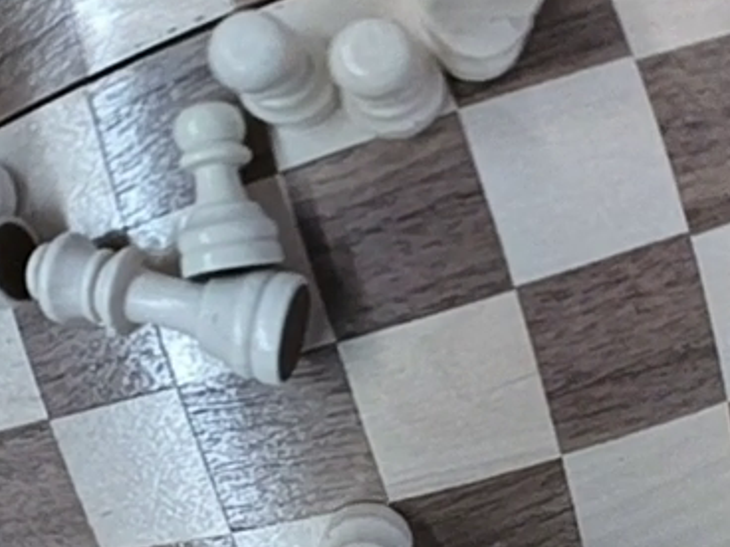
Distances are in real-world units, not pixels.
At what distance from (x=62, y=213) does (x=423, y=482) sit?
0.08 meters

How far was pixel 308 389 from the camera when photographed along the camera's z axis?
0.370 ft

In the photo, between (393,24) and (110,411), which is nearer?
(393,24)

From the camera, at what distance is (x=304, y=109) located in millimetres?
101

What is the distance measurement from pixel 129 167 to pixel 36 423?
5.5 centimetres

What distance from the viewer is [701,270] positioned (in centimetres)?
10.1

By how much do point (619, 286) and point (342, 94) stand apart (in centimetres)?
5.4

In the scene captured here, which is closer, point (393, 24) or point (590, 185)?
point (393, 24)

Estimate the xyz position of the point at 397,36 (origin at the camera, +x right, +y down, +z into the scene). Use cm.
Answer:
(0.4, -2.9, 7.9)

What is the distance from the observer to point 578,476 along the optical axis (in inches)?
4.23

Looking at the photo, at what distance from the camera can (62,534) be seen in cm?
12.4

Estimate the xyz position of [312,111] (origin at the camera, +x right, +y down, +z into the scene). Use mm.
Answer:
(-8, -25, 101)

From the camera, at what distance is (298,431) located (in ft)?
0.37

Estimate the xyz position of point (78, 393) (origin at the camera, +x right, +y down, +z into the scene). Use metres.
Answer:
(-0.055, 0.023, 0.120)

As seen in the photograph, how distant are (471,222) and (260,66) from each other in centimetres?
4.3

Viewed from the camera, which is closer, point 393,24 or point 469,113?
point 393,24

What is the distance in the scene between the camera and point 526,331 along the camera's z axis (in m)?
0.11

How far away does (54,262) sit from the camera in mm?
102

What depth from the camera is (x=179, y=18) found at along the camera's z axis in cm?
11.0

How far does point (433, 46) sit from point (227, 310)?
5.0 centimetres
